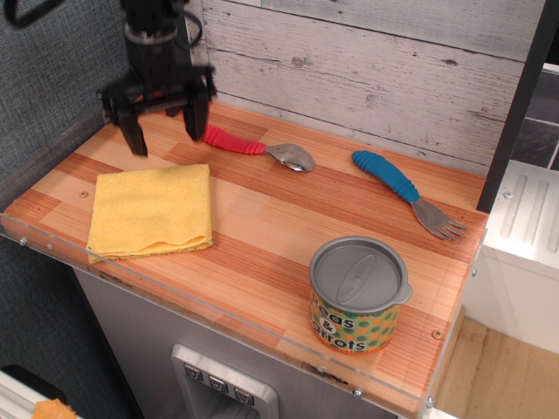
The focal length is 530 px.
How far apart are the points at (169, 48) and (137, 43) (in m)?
0.028
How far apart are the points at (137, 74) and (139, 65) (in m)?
0.016
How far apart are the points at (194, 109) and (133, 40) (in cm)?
8.7
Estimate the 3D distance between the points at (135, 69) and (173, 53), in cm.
4.0
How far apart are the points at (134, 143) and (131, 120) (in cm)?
2.4
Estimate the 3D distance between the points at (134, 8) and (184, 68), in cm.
7.7
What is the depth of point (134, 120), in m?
0.456
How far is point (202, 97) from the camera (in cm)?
47.7
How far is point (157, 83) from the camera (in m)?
0.449
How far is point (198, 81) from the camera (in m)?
0.478
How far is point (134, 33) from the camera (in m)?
0.420
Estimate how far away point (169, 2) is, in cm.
40.5
